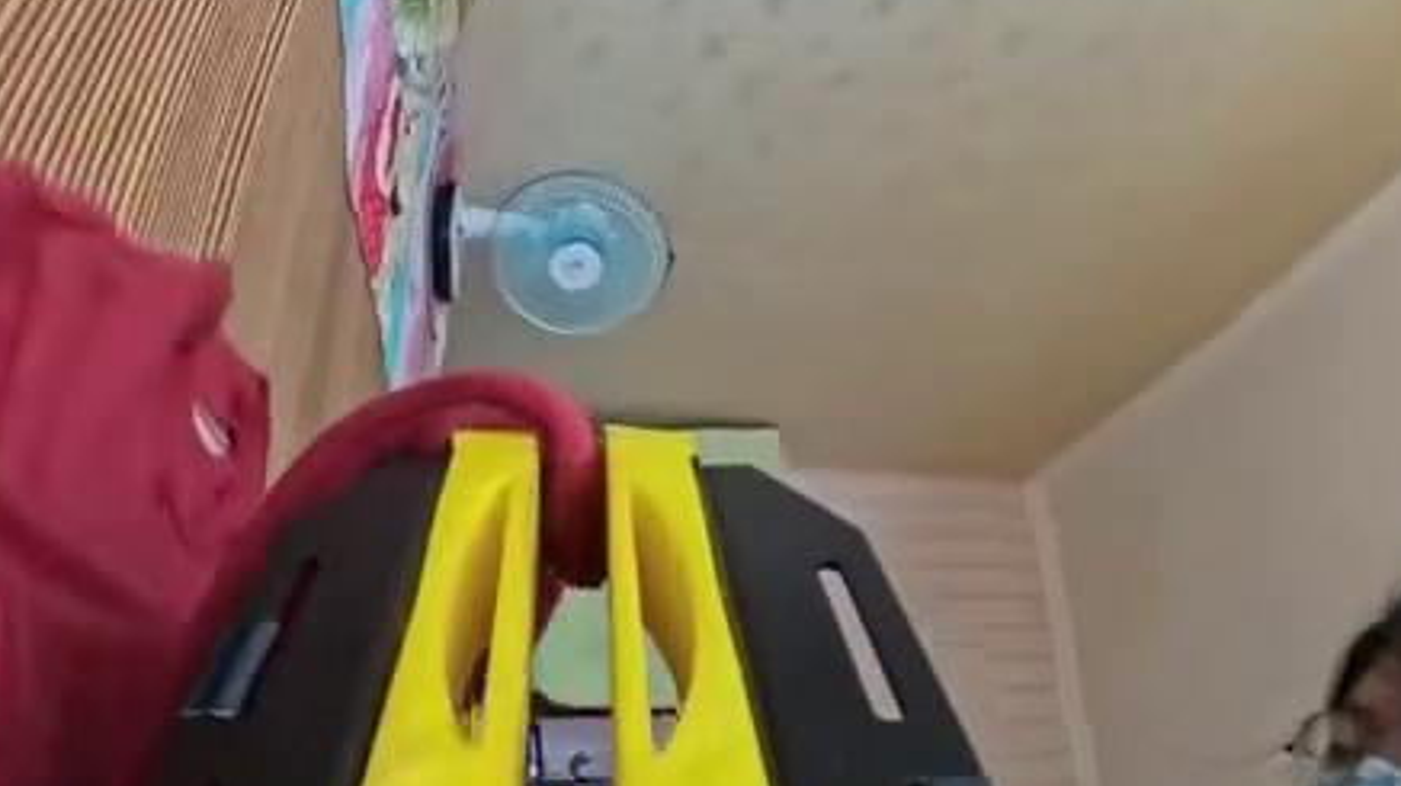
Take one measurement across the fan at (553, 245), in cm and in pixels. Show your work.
True size ≈ 36.5 cm
Opposite edges: (540, 179), (571, 336)
Apparent size = √((571 - 540)² + (336 - 179)²) = 160 px
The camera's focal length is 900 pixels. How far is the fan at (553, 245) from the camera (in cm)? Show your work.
Distance from the camera = focal length · true size / apparent size = 900 · 36.5 / 160 = 205.3 cm
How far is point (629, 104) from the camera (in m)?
2.00
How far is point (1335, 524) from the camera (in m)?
2.38
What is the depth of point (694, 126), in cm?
207.7
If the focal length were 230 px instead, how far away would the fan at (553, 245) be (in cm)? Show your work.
Distance from the camera = focal length · true size / apparent size = 230 · 36.5 / 160 = 52.5 cm
